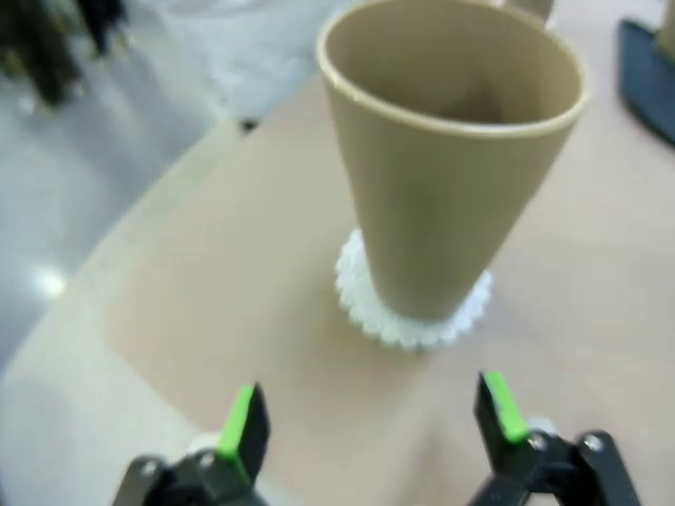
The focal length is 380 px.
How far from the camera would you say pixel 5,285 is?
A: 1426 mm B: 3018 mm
A

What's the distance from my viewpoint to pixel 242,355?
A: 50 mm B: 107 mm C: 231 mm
C

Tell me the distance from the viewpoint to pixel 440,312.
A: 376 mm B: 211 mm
B

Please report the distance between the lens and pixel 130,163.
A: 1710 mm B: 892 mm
A

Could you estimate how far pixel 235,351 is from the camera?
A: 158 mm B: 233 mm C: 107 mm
B

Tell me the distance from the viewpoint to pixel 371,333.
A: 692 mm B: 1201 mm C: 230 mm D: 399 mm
C

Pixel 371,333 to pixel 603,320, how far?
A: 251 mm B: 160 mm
B

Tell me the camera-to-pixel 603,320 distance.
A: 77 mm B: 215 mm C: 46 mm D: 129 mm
B

